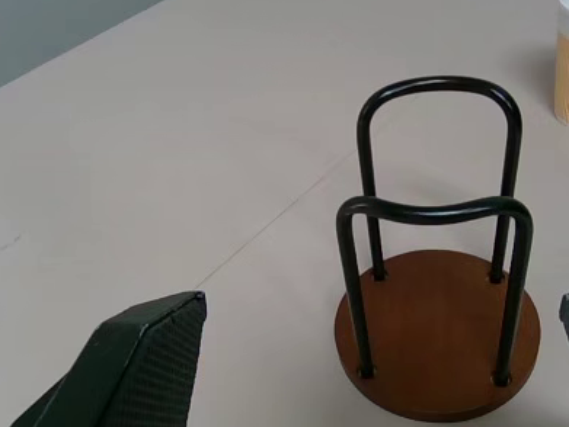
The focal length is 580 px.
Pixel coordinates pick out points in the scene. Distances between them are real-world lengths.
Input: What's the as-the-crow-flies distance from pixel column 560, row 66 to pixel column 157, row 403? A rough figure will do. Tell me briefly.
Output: It's about 379 millimetres.
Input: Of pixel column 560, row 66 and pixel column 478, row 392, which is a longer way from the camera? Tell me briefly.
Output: Pixel column 560, row 66, by depth.
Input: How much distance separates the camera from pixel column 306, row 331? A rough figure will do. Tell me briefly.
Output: About 312 millimetres.
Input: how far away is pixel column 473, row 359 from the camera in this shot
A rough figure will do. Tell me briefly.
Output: Pixel column 473, row 359 sits about 272 millimetres away.
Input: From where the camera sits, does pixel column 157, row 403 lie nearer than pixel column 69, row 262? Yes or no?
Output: Yes.
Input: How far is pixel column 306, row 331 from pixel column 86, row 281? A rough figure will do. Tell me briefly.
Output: roughly 159 millimetres
